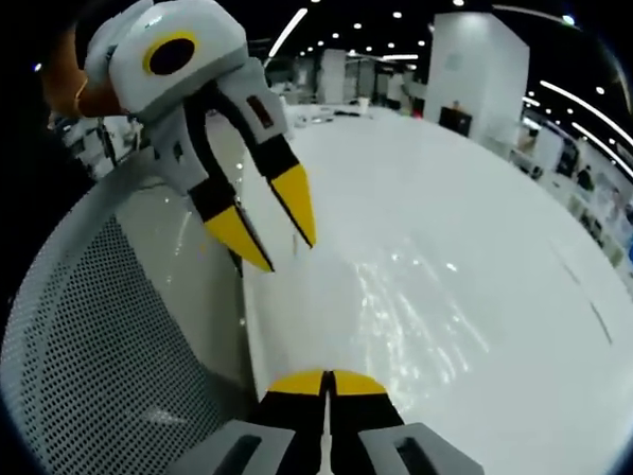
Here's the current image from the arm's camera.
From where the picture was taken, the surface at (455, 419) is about 10.1 centimeters away.
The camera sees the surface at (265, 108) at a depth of 11.5 centimeters.
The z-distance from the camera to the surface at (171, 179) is 12.0 centimeters.
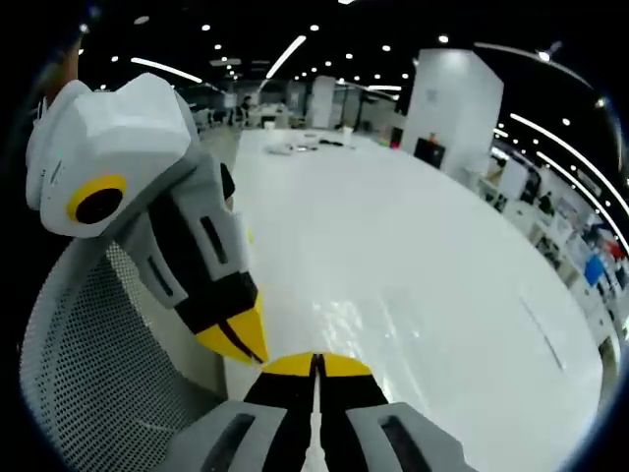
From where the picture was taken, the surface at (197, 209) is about 9.1 centimeters away.
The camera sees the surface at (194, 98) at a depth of 356.0 centimeters.
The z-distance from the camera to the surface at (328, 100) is 416.4 centimeters.
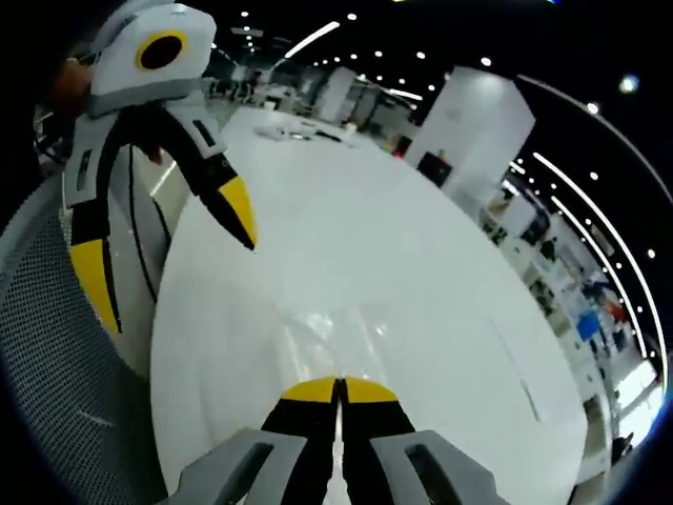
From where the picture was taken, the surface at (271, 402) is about 16.4 centimeters away.
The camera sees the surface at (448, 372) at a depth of 26.2 centimeters.
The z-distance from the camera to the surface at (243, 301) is 22.2 centimeters.
